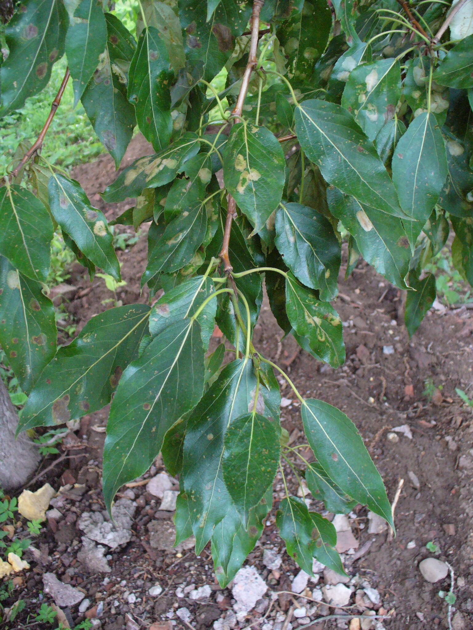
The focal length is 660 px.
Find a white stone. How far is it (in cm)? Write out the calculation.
Position in the image: (247, 589)
Edges: (241, 618), (252, 566)
Apparent size = sqrt((252 - 241)**2 + (618 - 566)**2) = 53 px
True size ~ 5.7 cm
Depth = focal length * true size / apparent size = 660 * 5.7 / 53 = 71.0 cm
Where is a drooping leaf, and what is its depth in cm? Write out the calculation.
Position in the image: (152, 402)
Edges: (105, 503), (193, 320)
Apparent size = sqrt((193 - 105)**2 + (503 - 320)**2) = 203 px
True size ~ 11.6 cm
Depth = focal length * true size / apparent size = 660 * 11.6 / 203 = 37.7 cm
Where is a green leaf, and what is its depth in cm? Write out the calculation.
Position in the image: (212, 443)
Edges: (195, 551), (241, 360)
Apparent size = sqrt((241 - 195)**2 + (551 - 360)**2) = 196 px
True size ~ 12.2 cm
Depth = focal length * true size / apparent size = 660 * 12.2 / 196 = 41.1 cm
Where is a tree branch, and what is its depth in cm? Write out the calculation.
Position in the image: (43, 129)
Edges: (10, 180), (67, 68)
Apparent size = sqrt((67 - 10)**2 + (180 - 68)**2) = 126 px
True size ~ 8.4 cm
Depth = focal length * true size / apparent size = 660 * 8.4 / 126 = 44.0 cm
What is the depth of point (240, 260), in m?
0.47
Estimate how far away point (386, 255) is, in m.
0.44
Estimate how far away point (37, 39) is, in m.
0.42
